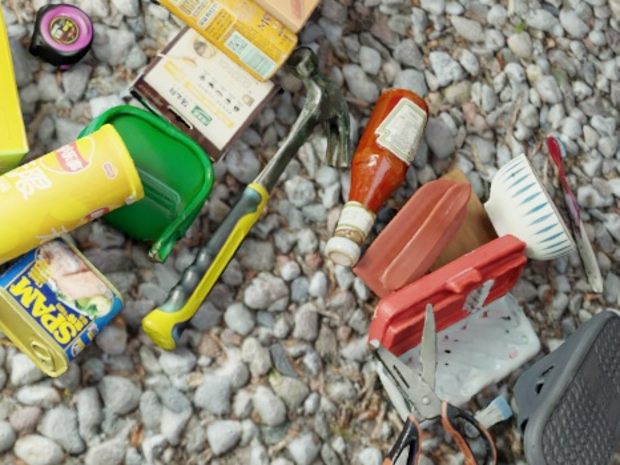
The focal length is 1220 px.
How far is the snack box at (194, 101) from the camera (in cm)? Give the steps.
Edges: (158, 53), (248, 125)
Physical size across the line of sight ≈ 11.4 cm
Size in pixels = √((248 − 158)² + (125 − 53)²) = 115 px
Depth = focal length × physical size / size in pixels = 1220 × 11.4 / 115 = 120.9 cm
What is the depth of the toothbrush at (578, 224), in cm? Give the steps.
Edges: (549, 135), (598, 293)
Physical size across the line of sight ≈ 18.7 cm
Size in pixels = √((598 − 549)² + (293 − 135)²) = 165 px
Depth = focal length × physical size / size in pixels = 1220 × 18.7 / 165 = 138.3 cm
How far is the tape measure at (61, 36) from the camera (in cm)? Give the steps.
Edges: (31, 35), (94, 35)
Physical size across the line of sight ≈ 6.0 cm
Size in pixels = 94 − 31 = 63 px
Depth = focal length × physical size / size in pixels = 1220 × 6.0 / 63 = 116.2 cm
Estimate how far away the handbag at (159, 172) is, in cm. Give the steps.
Edges: (85, 126), (196, 217)
Physical size across the line of sight ≈ 13.3 cm
Size in pixels = √((196 − 85)² + (217 − 126)²) = 144 px
Depth = focal length × physical size / size in pixels = 1220 × 13.3 / 144 = 112.7 cm
